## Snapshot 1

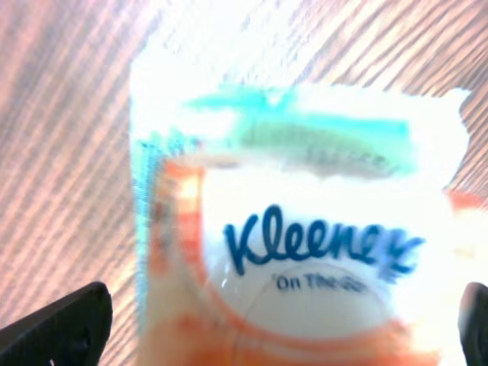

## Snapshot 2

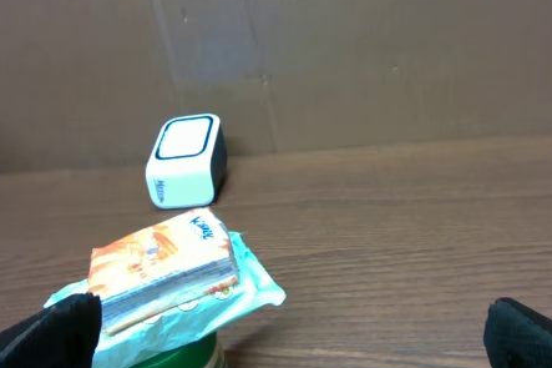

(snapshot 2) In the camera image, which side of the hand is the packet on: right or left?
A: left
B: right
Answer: A
